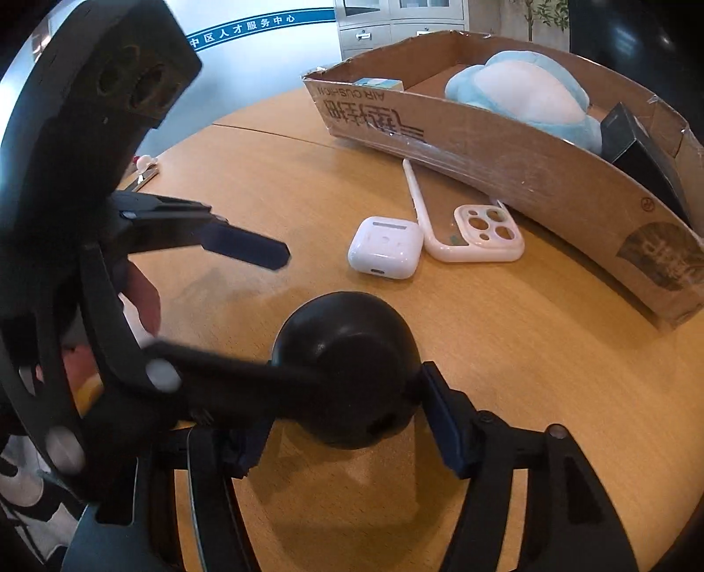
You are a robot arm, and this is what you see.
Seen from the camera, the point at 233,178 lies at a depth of 298 mm.
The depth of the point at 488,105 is 156 mm.
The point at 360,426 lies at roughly 89 mm from the camera.
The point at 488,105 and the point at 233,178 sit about 293 mm from each other.
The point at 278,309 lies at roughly 166 mm from the camera.
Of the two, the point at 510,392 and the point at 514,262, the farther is the point at 514,262.
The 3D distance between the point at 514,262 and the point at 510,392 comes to 92 mm.
